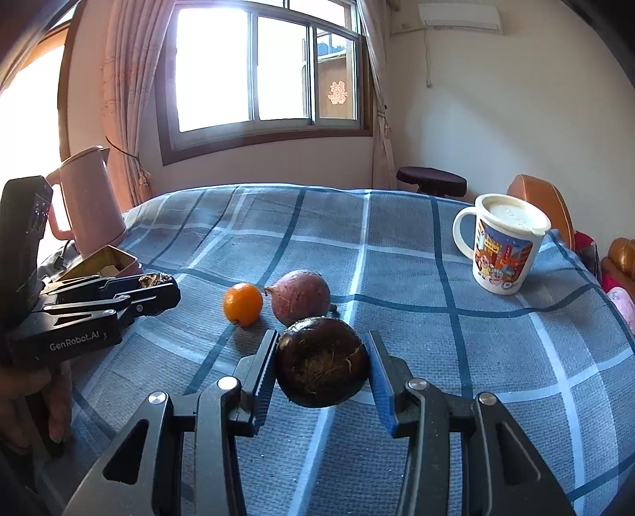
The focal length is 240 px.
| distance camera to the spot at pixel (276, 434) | 12.8 cm |
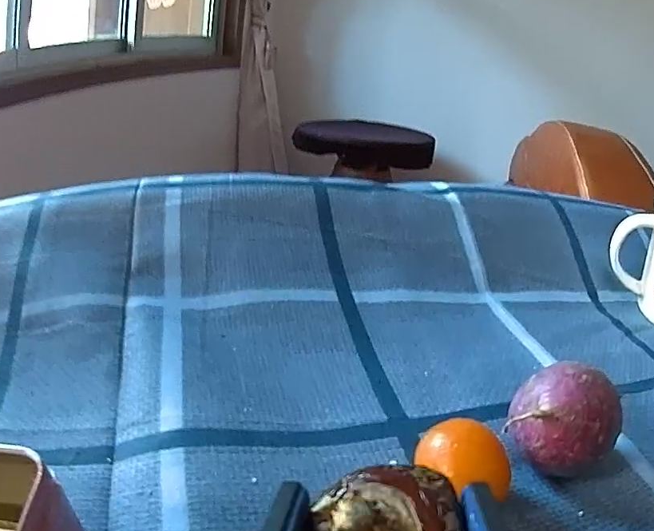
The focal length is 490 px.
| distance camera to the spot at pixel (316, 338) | 26.5 cm |
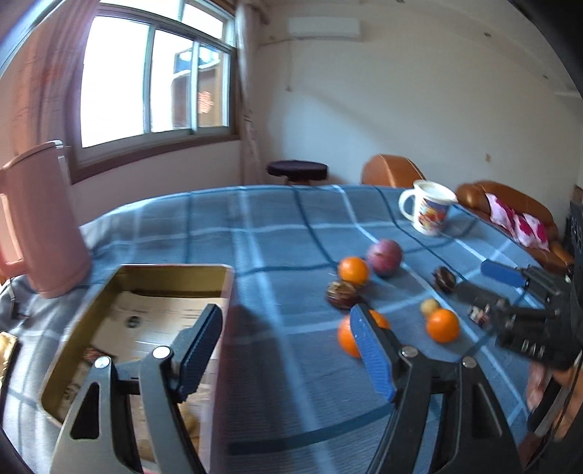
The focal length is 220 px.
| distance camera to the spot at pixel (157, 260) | 29.9 cm |
